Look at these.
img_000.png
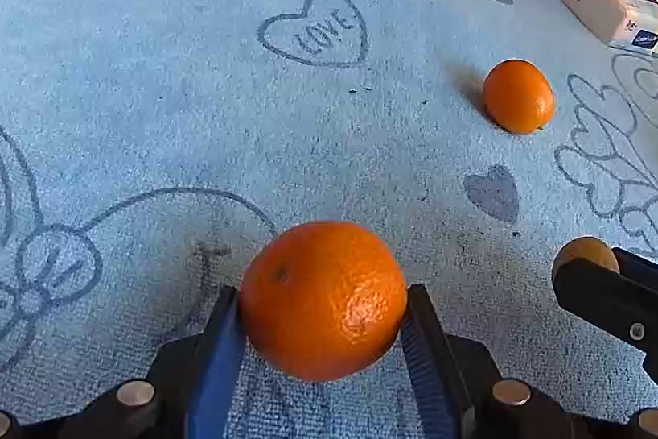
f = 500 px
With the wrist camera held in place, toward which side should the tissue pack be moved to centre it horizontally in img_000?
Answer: left
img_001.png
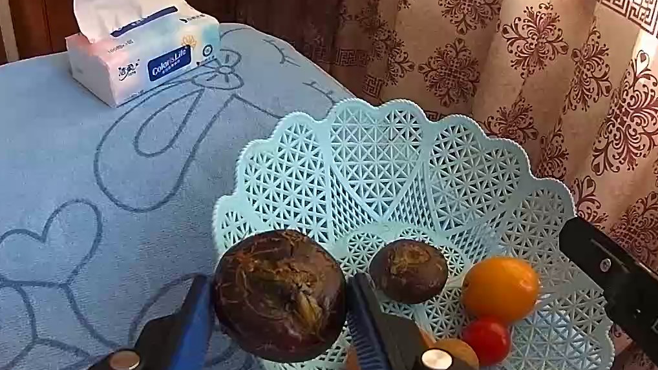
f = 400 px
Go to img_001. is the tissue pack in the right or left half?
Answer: left
